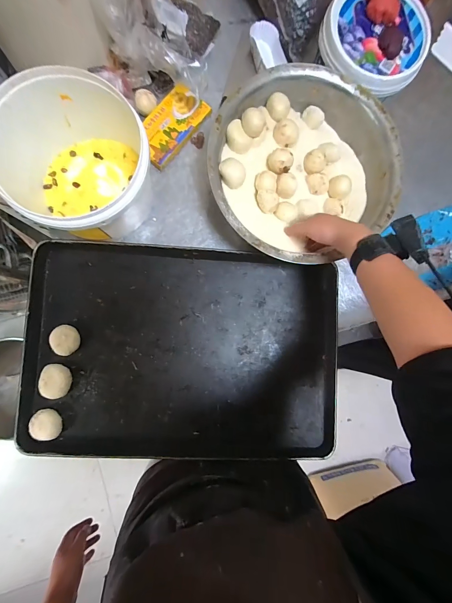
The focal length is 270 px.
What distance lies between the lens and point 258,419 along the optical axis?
547 millimetres

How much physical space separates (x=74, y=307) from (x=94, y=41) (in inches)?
19.18

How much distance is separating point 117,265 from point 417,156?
729mm

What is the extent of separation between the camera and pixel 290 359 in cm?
56.6

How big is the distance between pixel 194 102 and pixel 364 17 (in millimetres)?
353

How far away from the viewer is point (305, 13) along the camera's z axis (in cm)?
56.7

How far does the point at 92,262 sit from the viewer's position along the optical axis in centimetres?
55.9

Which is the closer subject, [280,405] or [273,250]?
[273,250]

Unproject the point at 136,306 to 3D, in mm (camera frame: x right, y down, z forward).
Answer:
(-184, 11, 563)

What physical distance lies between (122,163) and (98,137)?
0.248ft

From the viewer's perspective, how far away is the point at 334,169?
0.56 metres

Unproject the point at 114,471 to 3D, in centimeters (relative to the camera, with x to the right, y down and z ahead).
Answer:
(-50.8, 78.0, 123.4)

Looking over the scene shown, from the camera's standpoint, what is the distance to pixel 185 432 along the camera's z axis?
531 mm

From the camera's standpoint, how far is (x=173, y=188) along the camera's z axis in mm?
582

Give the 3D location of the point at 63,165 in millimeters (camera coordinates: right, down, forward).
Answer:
(-323, -269, 554)

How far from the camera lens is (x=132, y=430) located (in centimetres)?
52.9

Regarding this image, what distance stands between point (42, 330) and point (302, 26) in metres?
0.81

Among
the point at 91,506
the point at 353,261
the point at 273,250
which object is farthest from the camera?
the point at 91,506

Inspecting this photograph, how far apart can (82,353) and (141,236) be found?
0.26 metres

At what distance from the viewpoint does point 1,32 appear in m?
0.46

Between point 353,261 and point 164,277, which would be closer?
point 353,261

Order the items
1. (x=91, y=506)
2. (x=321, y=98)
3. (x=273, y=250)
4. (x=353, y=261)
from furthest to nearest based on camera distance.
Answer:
(x=91, y=506) → (x=321, y=98) → (x=273, y=250) → (x=353, y=261)

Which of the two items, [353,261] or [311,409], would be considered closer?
[353,261]
